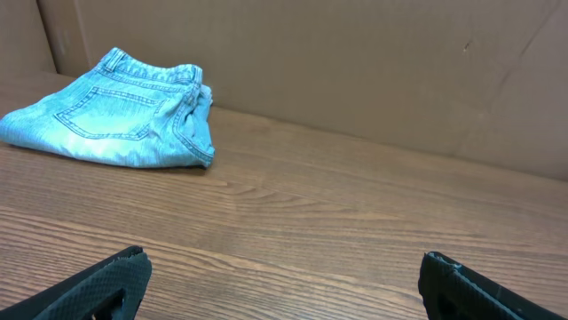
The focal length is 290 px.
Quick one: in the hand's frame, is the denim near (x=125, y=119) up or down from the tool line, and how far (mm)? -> You'd move 64 mm down.
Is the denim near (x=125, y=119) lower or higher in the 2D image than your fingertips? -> In the 2D image, the denim near (x=125, y=119) appears higher than the fingertips.
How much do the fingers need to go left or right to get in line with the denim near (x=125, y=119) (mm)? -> Approximately 243 mm to the left.
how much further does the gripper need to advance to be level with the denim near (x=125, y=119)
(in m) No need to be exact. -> 0.35 m from the fingertips.
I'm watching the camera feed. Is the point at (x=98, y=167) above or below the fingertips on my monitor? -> The point at (x=98, y=167) appears above the fingertips in the frame.
